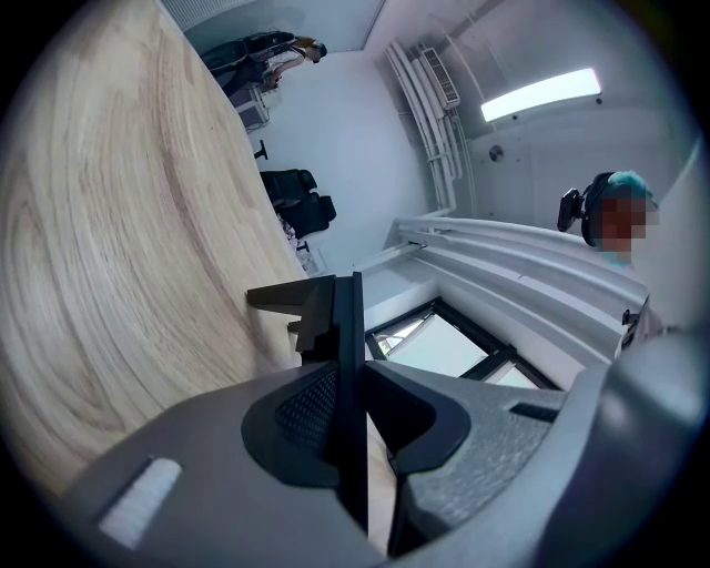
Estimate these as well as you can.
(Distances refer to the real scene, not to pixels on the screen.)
**Question:** what is distance between pixel column 374, row 156 and pixel column 466, row 330
**Answer:** 2.47 m

**Question:** Which has the larger depth value, pixel column 374, row 156 or pixel column 249, row 354?
**Answer:** pixel column 374, row 156

**Question:** For this image, determine the depth of pixel column 406, row 355.
**Answer:** 1.61 m

**Question:** What's farther from the viewpoint: pixel column 399, row 201 or pixel column 417, row 364?
**Answer:** pixel column 399, row 201

**Question:** Distance between pixel column 249, row 354 and pixel column 417, row 364 please
**Answer:** 1.68 m

**Question:** Find out if pixel column 315, row 262 is farther than 2 m from the camera
Write 1 for yes and 0 for no.
**Answer:** 1

